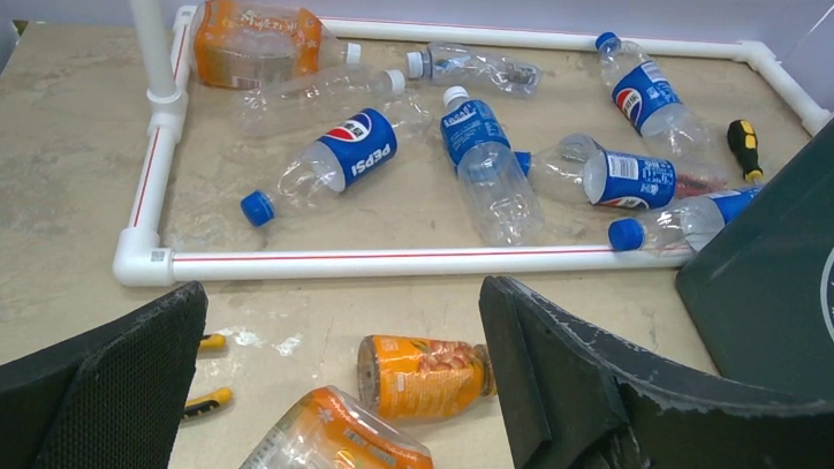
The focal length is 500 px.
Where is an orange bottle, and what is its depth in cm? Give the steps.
Location: (423, 377)
Edges: (426, 339), (426, 417)
Apparent size = 417 - 339 = 78 px
Real size ≈ 5.7 cm
Distance = focal length × real size / apparent size = 500 × 5.7 / 78 = 36.5 cm
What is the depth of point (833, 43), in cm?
77.2
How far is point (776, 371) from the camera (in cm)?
39.2
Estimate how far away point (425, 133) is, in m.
0.603
